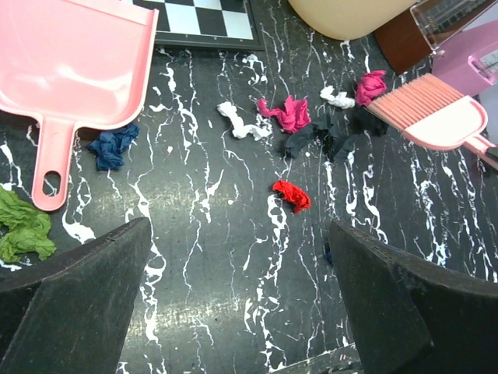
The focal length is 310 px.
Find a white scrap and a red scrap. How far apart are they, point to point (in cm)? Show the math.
White scrap: pixel (227, 109), depth ≈ 36.1 cm
Red scrap: pixel (292, 194), depth ≈ 38.1 cm
Difference across the image ≈ 12.9 cm
Depth difference = 38.1 - 36.1 = 2.0 cm
Straight-line distance = sqrt(difference across the image^2 + depth difference^2) = sqrt(12.9^2 + 2.0^2) = 13.1 cm
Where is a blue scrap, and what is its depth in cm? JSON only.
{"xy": [111, 143], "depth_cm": 28.9}
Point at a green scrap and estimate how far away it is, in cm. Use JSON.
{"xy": [28, 224], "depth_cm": 25.8}
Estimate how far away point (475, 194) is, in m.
0.590
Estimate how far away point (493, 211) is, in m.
0.609
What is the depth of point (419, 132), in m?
0.373
